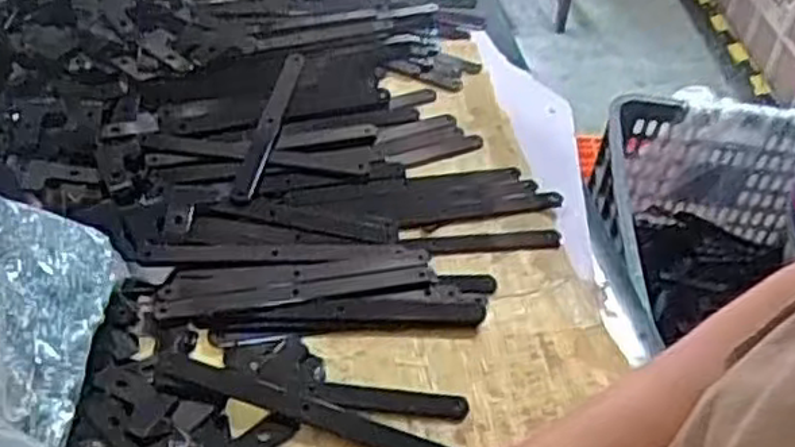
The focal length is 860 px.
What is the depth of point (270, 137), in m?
0.76
